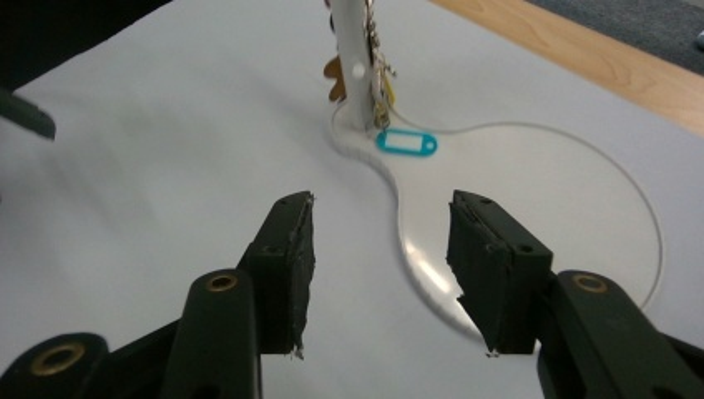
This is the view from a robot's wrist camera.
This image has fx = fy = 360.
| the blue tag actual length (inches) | 1.9 |
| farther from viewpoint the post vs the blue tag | blue tag |
